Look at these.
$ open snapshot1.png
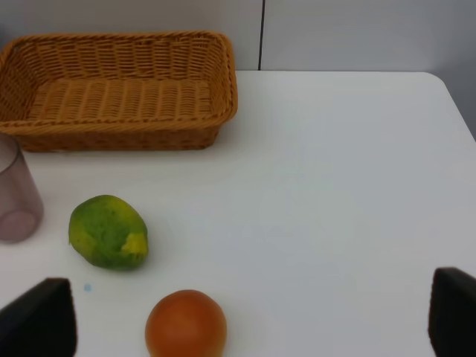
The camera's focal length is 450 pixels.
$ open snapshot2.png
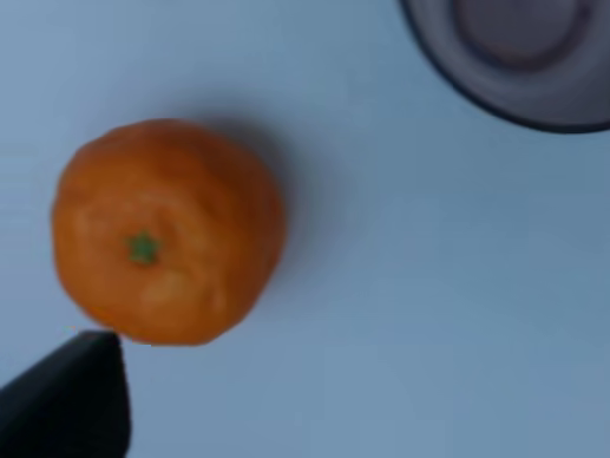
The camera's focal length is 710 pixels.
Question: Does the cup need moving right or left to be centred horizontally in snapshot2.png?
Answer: left

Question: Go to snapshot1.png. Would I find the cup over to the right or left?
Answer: left

